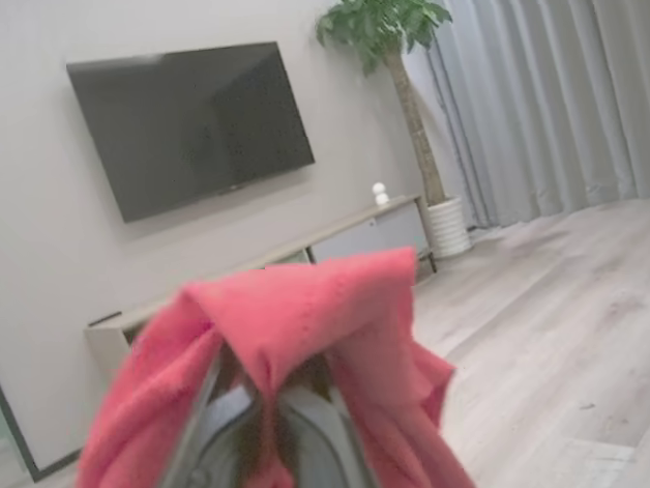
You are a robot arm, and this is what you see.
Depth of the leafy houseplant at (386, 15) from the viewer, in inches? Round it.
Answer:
115 in.
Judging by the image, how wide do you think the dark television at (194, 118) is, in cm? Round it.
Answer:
69 cm.
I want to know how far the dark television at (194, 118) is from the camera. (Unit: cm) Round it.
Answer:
245 cm.
